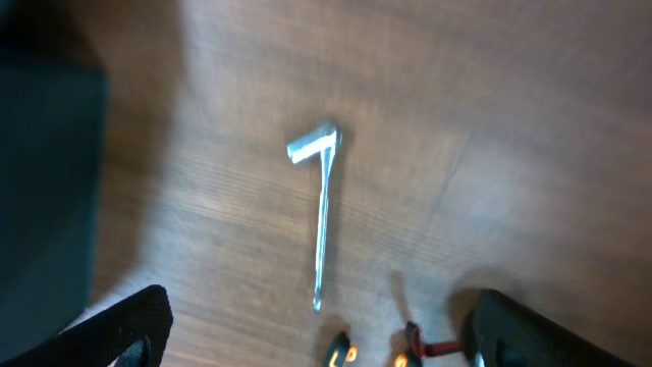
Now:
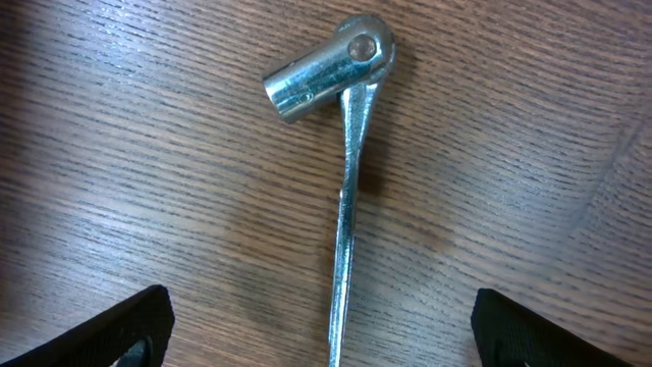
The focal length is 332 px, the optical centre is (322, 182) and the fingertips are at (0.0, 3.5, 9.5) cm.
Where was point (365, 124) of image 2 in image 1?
[331, 165]
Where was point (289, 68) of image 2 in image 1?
[298, 142]
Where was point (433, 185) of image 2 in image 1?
[366, 190]
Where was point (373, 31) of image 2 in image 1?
[332, 126]
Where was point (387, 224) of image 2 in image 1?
[345, 209]
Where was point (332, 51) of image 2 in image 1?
[316, 135]
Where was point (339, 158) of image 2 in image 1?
[320, 180]
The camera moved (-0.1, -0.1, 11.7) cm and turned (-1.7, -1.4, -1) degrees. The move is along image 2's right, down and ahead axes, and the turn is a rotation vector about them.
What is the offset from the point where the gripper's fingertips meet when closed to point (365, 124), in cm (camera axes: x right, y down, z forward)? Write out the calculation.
Match in image 1: (331, 165)
Lens distortion: small
With the camera's turn undone = (331, 165) rotated by (1.7, 1.4, 1) degrees = (340, 155)
Parallax in y = 155 - 124 = 31 px
Pixels from centre = 155 - 182 = -27 px
Depth = (focal length · move down - pixels from centre · move ahead) / parallax = (332 · (-0.1) - (-27) · 11.7) / 31 = (-33.2 - (-315.9)) / 31 = 282.7 / 31 = 9.1 cm
Right of the camera = (x - centre x) · depth / focal length = (365 - 322) · 9.1 / 332 = 1.2 cm
Down from the camera = (y - centre y) · depth / focal length = (124 - 182) · 9.1 / 332 = -1.6 cm
From the fingertips = (right, down, depth) - fingertips = (1.2, -1.6, 9.1) - (0.0, 3.5, 9.5) = (1.2, -5.1, -0.4) cm
Between the fingers? no
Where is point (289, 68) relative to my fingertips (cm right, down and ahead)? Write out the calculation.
Match in image 1: (298, 142)
Lens distortion: small
With the camera's turn undone = (298, 142) rotated by (1.7, 1.4, 1) degrees = (307, 132)
Parallax in y = 132 - 68 = 64 px
Pixels from centre = 132 - 182 = -50 px
Depth = (focal length · move down - pixels from centre · move ahead) / parallax = (332 · (-0.1) - (-50) · 11.7) / 64 = (-33.2 - (-585)) / 64 = 551.8 / 64 = 8.6 cm
Right of the camera = (x - centre x) · depth / focal length = (289 - 322) · 8.6 / 332 = -0.9 cm
Down from the camera = (y - centre y) · depth / focal length = (68 - 182) · 8.6 / 332 = -3.0 cm
From the fingertips = (right, down, depth) - fingertips = (-0.9, -3.0, 8.6) - (0.0, 3.5, 9.5) = (-0.9, -6.5, -0.9) cm
Between the fingers? no
